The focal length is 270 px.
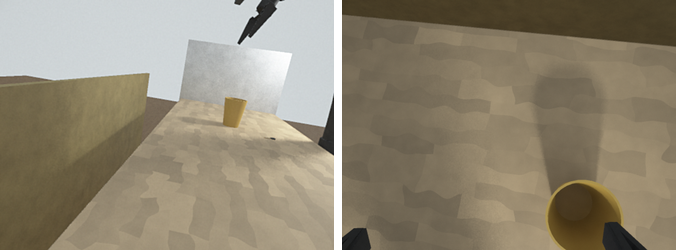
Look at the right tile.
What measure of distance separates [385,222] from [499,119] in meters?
0.268

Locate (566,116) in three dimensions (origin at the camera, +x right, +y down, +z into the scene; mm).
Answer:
(96, -14, 451)

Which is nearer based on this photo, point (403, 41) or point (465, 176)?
point (465, 176)

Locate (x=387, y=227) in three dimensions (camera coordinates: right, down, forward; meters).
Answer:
(-0.211, 0.178, 0.470)

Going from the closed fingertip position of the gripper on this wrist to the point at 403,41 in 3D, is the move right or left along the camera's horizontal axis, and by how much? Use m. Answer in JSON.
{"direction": "left", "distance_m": 0.186}

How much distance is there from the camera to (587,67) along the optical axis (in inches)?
17.92

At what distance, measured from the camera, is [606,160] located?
0.436m

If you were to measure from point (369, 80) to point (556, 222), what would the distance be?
0.412m

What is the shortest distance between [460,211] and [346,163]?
0.754 ft

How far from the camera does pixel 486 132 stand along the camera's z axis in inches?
18.33

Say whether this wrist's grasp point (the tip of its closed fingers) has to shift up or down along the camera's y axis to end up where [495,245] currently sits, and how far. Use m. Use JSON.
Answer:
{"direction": "down", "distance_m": 0.148}

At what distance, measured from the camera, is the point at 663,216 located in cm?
41.8

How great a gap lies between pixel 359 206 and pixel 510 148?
0.944 ft

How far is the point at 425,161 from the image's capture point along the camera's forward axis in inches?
18.64

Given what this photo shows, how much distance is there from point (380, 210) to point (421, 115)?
18.2cm

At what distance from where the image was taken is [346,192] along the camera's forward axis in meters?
0.486

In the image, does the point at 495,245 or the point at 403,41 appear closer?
the point at 495,245

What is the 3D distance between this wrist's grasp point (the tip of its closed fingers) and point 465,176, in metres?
0.347

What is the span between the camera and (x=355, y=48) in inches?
20.19

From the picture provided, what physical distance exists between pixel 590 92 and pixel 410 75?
320 millimetres

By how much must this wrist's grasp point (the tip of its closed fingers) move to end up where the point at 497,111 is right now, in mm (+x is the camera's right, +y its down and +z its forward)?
(-9, -73, 343)

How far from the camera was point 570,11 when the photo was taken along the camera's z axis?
2.723ft

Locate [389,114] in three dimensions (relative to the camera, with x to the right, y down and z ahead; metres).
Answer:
(-0.216, -0.019, 0.491)

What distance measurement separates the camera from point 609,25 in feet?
2.880

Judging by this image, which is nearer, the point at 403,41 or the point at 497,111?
the point at 497,111
